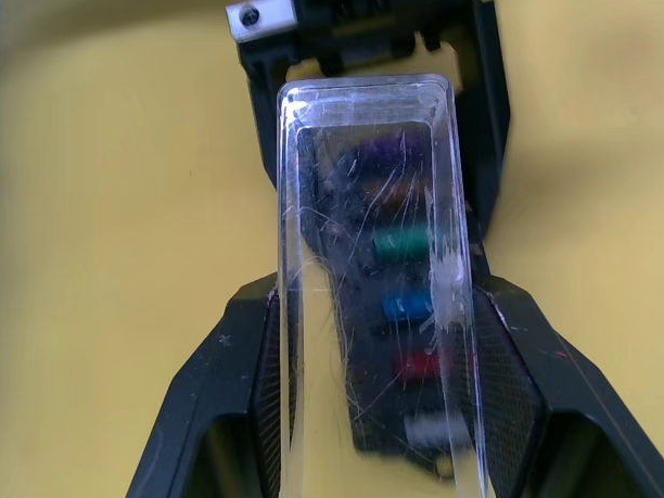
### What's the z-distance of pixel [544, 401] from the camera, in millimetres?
~60 mm

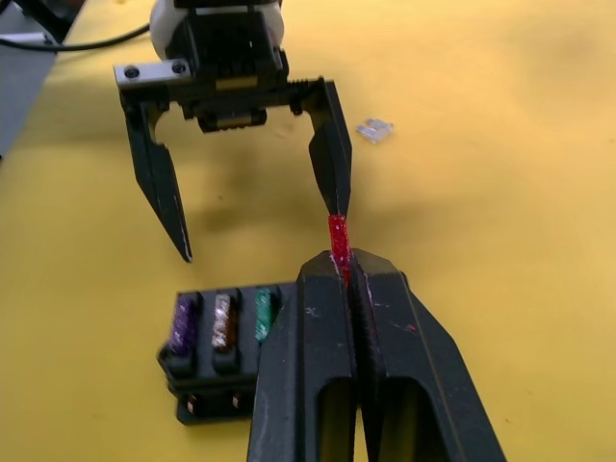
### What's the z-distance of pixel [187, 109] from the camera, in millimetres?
~191 mm

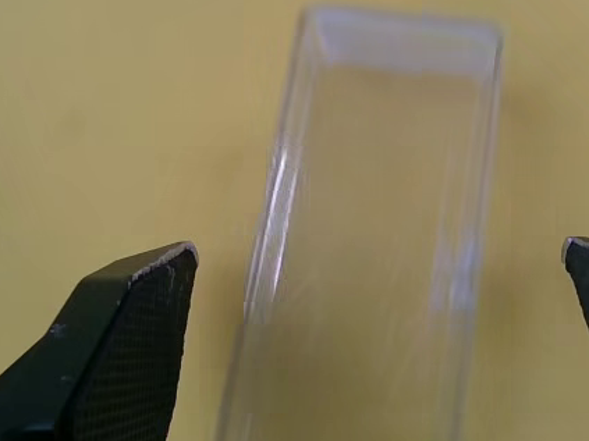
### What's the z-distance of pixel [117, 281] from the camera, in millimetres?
~75 mm

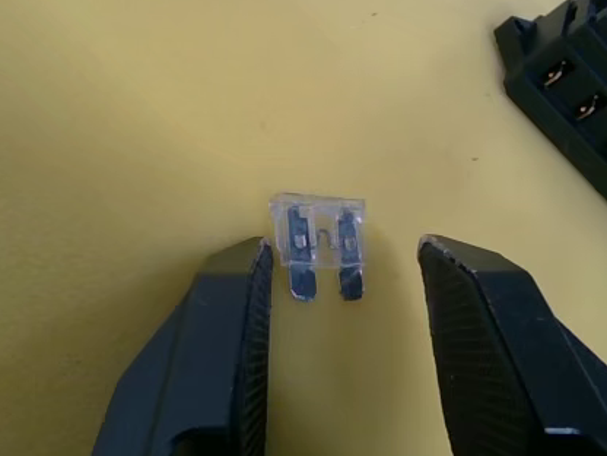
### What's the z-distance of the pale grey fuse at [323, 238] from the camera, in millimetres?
~106 mm

